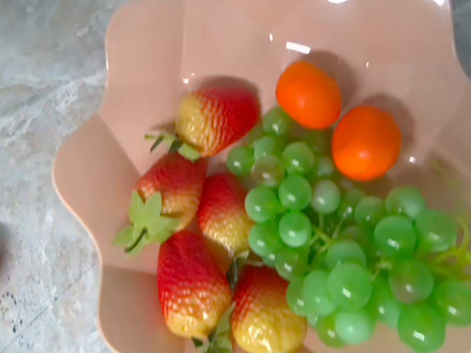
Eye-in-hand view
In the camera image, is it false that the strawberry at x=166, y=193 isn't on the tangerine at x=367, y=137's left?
yes
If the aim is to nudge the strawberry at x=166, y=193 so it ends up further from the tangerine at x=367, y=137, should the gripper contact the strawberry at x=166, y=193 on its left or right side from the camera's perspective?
right
